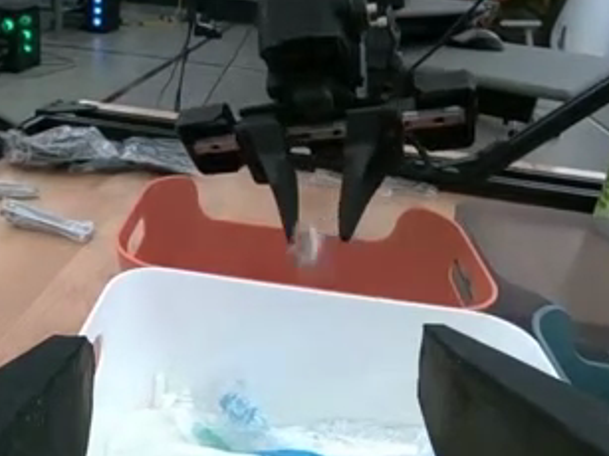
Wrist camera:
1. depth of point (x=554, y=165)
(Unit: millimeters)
Approximately 789 millimeters
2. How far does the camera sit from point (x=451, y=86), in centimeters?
Approximately 36.9 centimeters
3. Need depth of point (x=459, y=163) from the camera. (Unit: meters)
Approximately 0.752 meters
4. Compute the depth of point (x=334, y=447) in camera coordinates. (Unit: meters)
Approximately 0.321 meters
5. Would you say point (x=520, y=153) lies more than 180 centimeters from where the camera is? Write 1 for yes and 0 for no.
0
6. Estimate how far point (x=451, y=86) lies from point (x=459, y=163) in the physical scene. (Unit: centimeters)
Approximately 39.3 centimeters
